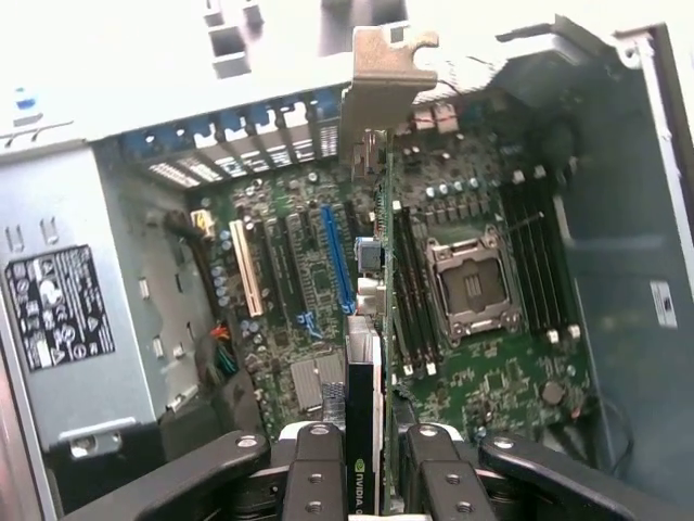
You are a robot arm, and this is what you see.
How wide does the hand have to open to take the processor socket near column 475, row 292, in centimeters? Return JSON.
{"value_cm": 7.5}
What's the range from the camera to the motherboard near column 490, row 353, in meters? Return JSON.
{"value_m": 0.395}
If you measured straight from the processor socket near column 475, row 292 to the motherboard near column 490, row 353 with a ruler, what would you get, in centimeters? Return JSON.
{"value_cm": 5.9}
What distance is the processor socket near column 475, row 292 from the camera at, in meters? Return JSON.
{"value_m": 0.393}
